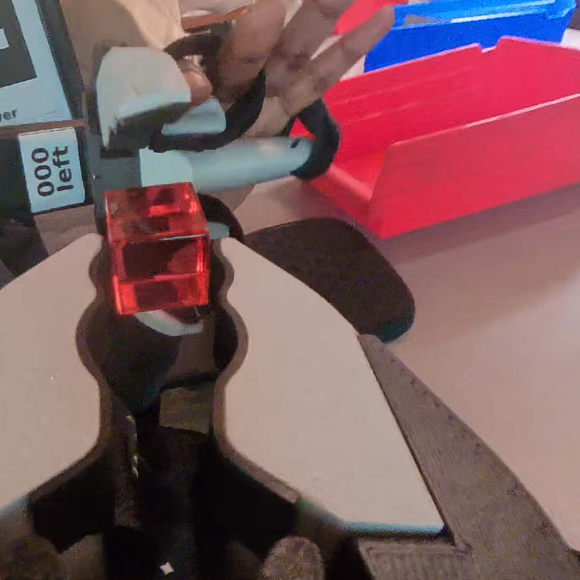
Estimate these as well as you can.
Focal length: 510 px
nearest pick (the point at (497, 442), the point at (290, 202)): the point at (497, 442)
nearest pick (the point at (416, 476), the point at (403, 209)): the point at (416, 476)
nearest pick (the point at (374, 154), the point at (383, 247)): the point at (383, 247)
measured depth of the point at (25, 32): 50 centimetres
